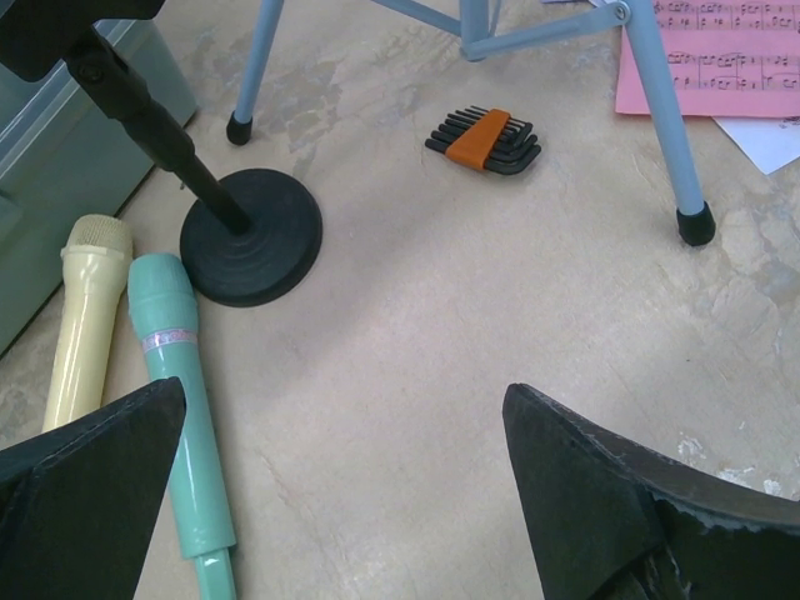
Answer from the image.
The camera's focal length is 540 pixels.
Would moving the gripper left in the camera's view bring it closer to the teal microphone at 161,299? Yes
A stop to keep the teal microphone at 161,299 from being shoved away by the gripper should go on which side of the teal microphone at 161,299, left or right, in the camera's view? Left
